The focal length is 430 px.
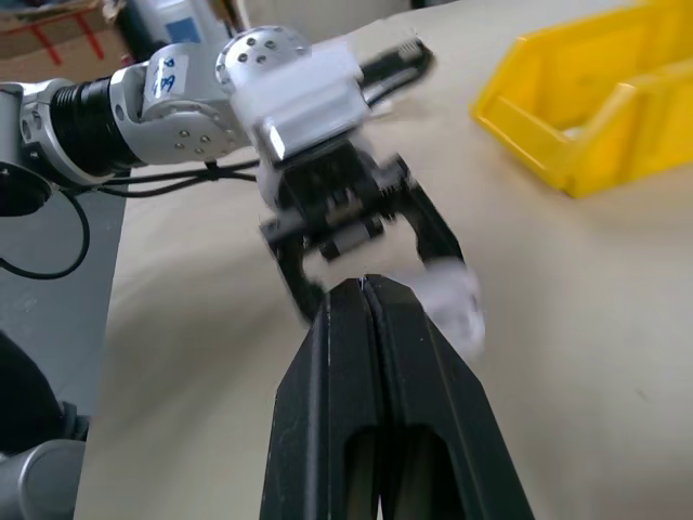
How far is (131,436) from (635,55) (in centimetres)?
44.7

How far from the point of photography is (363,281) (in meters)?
0.089

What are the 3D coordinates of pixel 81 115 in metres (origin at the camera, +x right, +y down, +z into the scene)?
(-0.151, -0.084, 0.245)

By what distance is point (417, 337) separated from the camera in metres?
0.070

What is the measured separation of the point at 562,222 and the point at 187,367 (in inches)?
9.65

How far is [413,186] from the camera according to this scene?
0.200m

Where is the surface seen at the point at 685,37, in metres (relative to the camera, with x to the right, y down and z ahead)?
(0.272, -0.175, 0.332)

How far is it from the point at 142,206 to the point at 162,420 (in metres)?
0.240

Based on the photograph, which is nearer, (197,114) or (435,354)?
(435,354)

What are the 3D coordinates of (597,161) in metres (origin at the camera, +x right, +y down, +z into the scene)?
(0.159, -0.060, 0.261)

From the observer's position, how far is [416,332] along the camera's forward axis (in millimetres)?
71

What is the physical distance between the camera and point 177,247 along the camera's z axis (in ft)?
1.136

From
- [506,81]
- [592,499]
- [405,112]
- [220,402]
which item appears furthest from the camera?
[405,112]

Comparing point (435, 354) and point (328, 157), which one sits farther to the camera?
point (328, 157)

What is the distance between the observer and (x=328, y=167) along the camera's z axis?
19.0 cm

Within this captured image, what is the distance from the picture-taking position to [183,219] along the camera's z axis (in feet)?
1.219

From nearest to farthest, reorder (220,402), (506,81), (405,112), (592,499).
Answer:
(592,499) → (220,402) → (506,81) → (405,112)

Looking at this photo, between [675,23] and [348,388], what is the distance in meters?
0.426

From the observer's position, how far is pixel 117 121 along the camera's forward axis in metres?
0.243

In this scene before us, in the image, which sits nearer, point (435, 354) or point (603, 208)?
point (435, 354)

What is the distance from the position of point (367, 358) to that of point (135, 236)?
0.359 m

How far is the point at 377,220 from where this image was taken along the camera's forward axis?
0.206 meters
